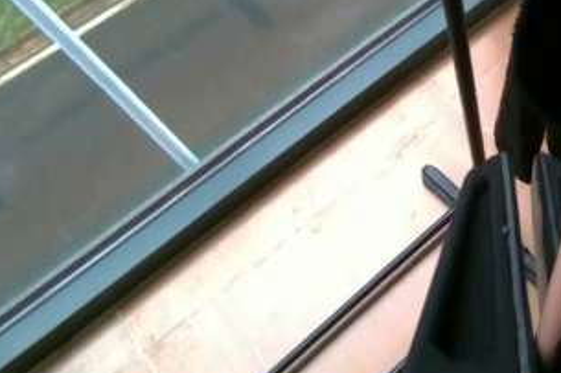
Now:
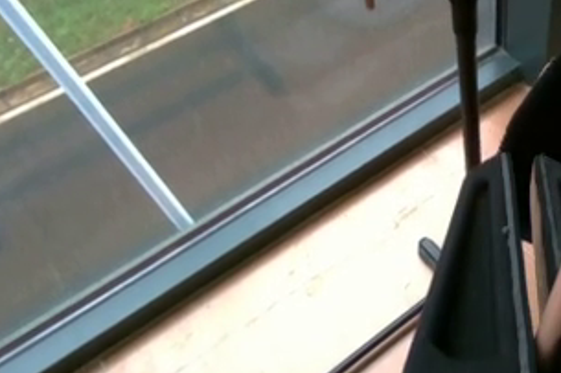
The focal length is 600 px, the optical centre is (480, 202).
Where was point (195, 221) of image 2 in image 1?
[199, 161]
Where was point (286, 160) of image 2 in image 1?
[279, 97]
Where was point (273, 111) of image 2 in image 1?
[258, 44]
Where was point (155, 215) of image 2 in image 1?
[159, 159]
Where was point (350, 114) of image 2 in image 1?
[341, 44]
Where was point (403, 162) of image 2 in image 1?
[401, 90]
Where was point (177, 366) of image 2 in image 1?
[192, 310]
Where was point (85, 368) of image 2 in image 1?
[103, 318]
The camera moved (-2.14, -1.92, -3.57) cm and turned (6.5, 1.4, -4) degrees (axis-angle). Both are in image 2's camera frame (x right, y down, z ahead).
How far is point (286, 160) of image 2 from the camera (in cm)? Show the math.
Match in image 1: (279, 97)
Lens distortion: small
Corrected for the turn = (279, 97) rotated by (-6.5, -1.4, 4) degrees = (271, 151)
Disparity in x = 271 - 286 = -15 px
Pixels from centre = 271 - 480 = -209 px
Depth = (focal length × move right - pixels from centre × move ahead) / disparity = (600 × (-2.14) - (-209) × (-3.57)) / (-15) = (-1284 - 746.13) / (-15) = -2030.13 / (-15) = 135.3 cm
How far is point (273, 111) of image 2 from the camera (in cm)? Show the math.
Match in image 1: (258, 44)
Lens distortion: small
Corrected for the turn = (258, 44) rotated by (-6.5, -1.4, 4) degrees = (256, 99)
Disparity in x = 256 - 273 = -17 px
Pixels from centre = 256 - 480 = -224 px
Depth = (focal length × move right - pixels from centre × move ahead) / disparity = (600 × (-2.14) - (-224) × (-3.57)) / (-17) = (-1284 - 799.68) / (-17) = -2083.68 / (-17) = 122.6 cm
